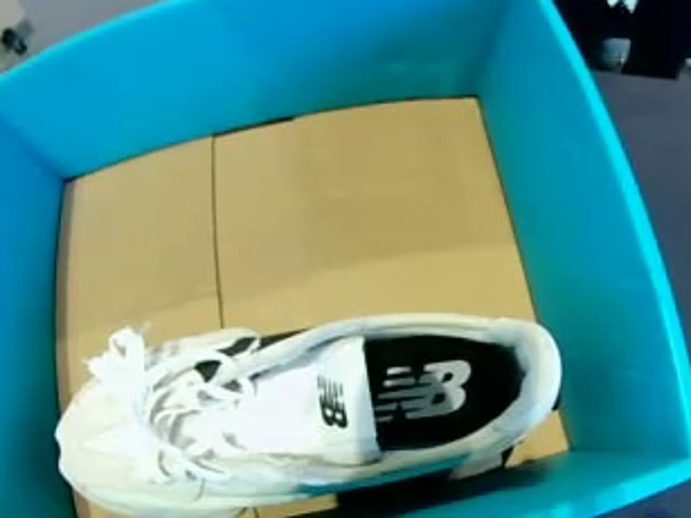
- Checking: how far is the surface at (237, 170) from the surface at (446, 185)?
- Roughly 156 millimetres
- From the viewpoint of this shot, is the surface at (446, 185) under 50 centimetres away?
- Yes
